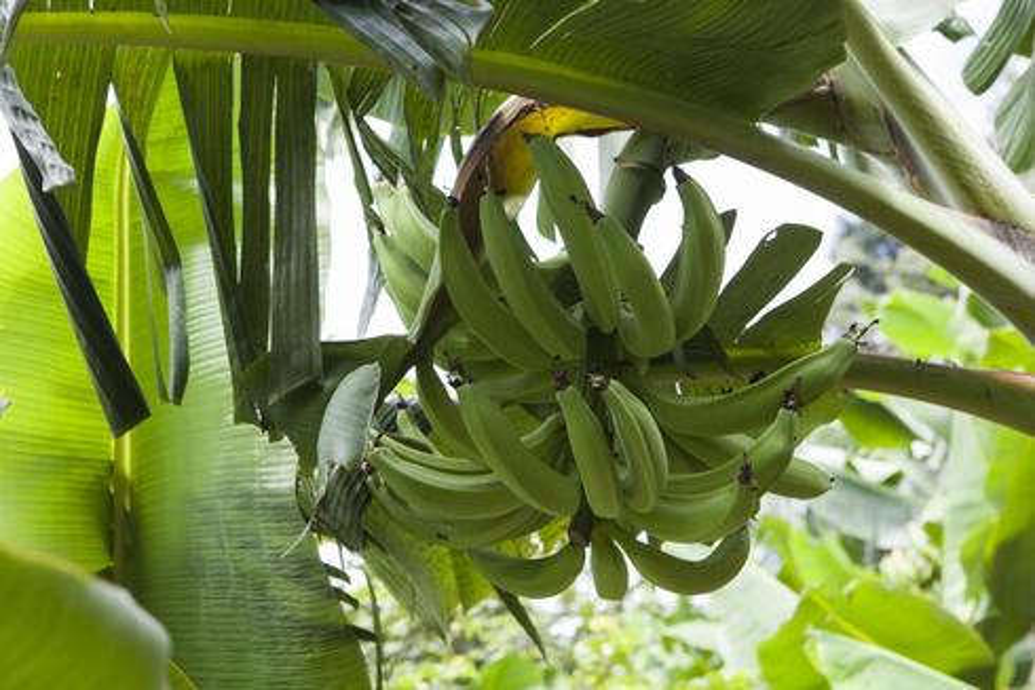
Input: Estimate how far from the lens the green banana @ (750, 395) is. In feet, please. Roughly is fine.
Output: approximately 6 ft
